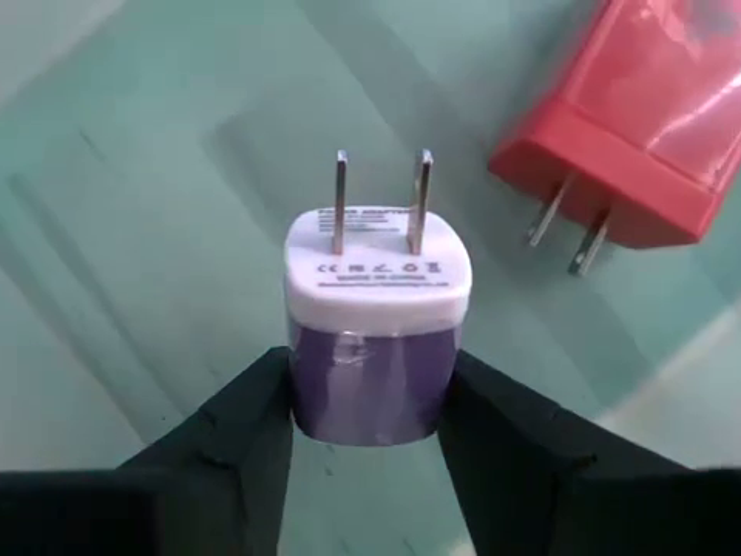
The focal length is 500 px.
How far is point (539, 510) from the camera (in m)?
0.064
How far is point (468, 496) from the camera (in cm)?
8.5
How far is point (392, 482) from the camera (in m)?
0.134
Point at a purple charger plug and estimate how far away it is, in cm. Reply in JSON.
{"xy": [371, 334], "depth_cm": 7.4}
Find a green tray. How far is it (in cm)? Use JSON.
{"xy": [51, 216], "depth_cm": 13.3}
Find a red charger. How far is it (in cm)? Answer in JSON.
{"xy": [647, 115], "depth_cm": 10.7}
